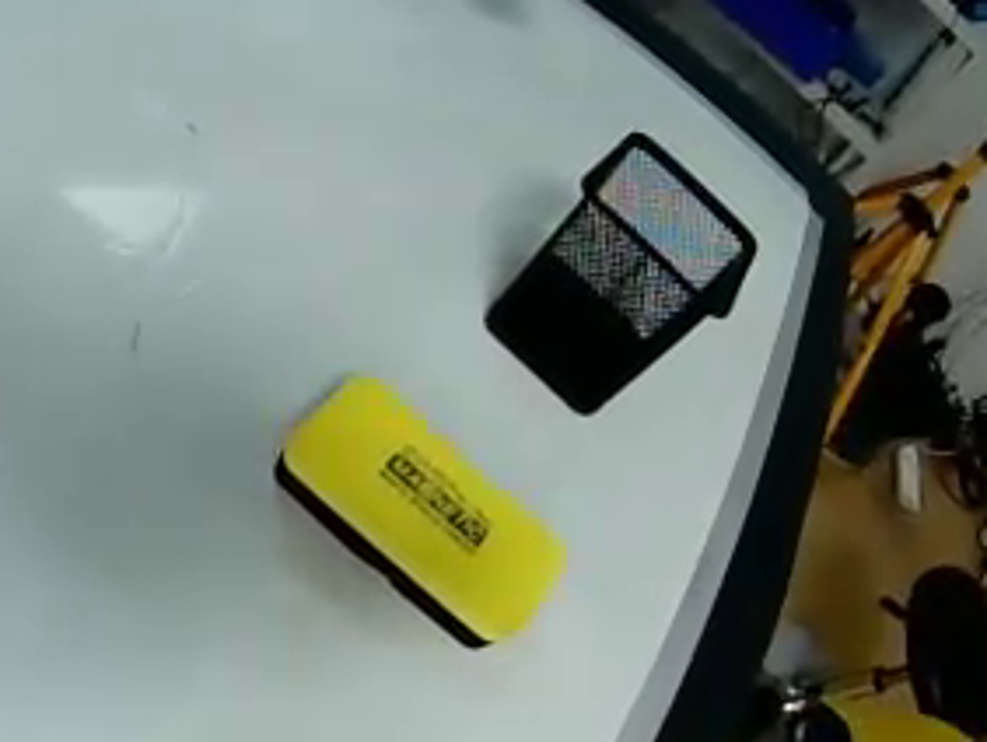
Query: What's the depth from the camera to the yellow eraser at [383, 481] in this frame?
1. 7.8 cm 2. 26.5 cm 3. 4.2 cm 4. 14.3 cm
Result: 2.
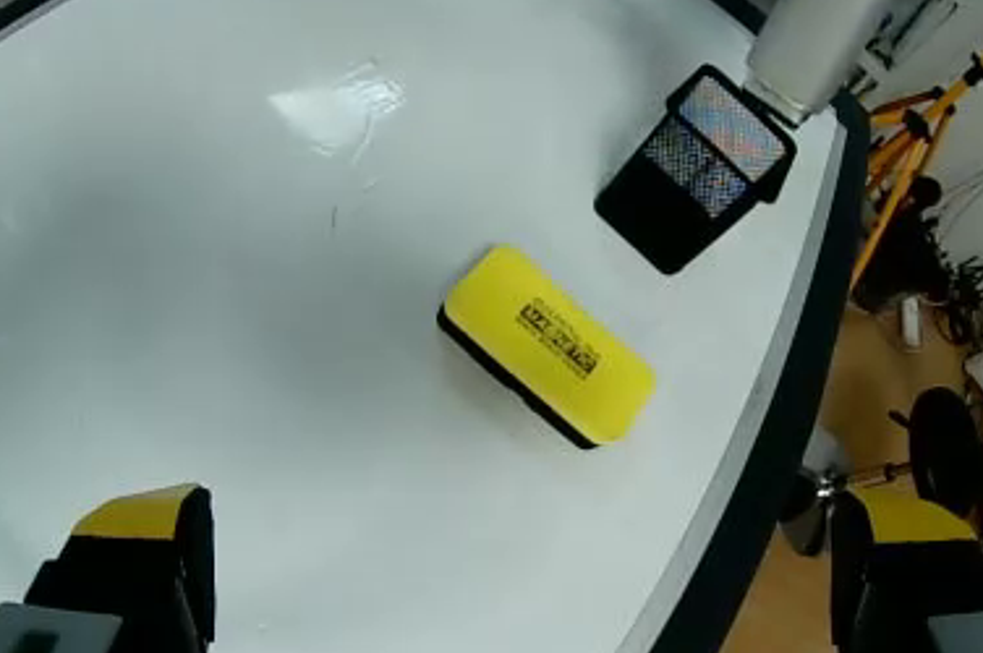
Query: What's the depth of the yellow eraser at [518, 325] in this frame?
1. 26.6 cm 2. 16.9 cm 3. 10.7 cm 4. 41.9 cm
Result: 1.
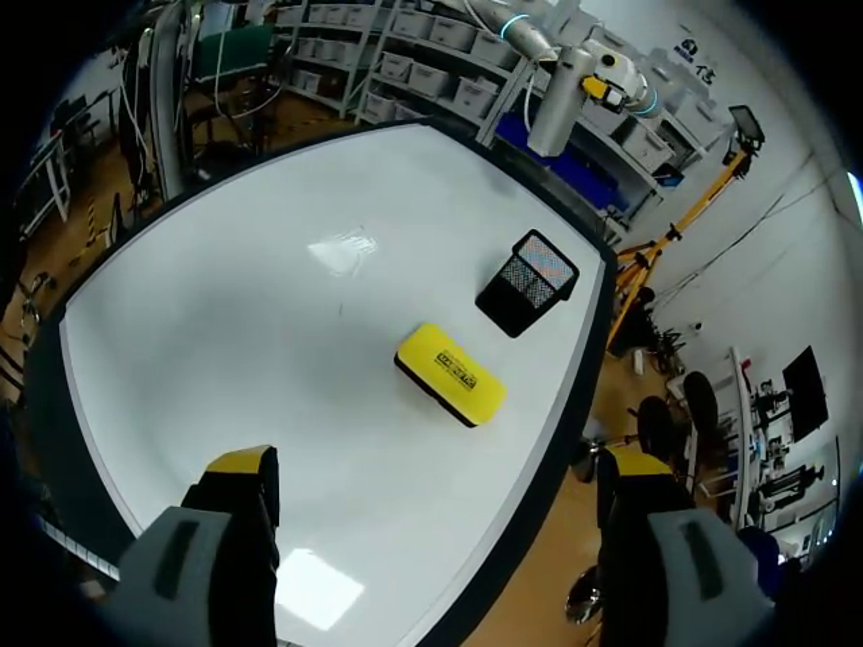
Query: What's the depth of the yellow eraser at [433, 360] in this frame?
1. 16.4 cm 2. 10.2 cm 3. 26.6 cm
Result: 3.
